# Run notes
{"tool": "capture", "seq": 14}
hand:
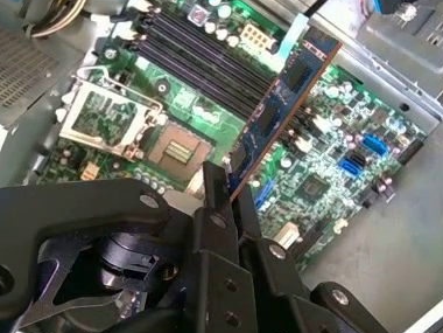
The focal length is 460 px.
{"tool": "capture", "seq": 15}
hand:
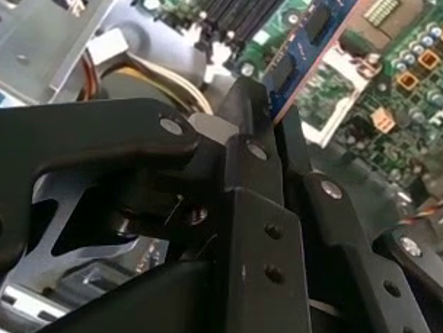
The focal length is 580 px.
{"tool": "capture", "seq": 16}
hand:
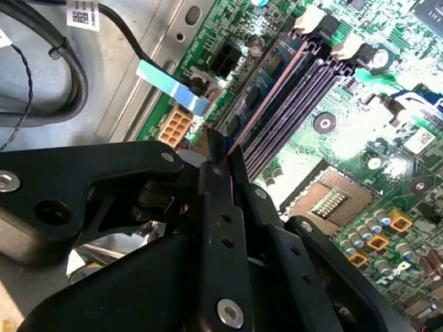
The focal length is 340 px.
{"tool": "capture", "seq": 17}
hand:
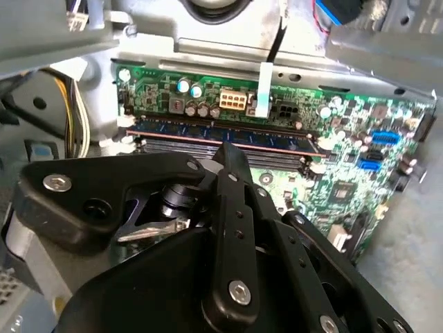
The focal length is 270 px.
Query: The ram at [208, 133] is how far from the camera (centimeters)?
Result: It's roughly 18.8 cm from the lens.
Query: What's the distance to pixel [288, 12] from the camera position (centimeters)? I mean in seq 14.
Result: 33.4 cm or so.
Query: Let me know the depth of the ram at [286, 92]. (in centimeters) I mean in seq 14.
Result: Approximately 14.5 cm.
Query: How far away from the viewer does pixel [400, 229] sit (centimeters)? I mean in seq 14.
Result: About 34.5 cm from the camera.
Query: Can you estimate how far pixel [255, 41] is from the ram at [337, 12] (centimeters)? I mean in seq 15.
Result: Estimated: 21.4 cm.
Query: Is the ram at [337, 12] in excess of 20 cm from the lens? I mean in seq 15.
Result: No.
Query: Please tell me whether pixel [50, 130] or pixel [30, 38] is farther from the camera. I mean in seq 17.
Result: Pixel [50, 130] is further away.
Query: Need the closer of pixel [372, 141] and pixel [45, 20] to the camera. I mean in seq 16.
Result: I'd say pixel [45, 20].
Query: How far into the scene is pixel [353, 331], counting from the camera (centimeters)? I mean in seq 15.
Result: Close to 8.5 cm.
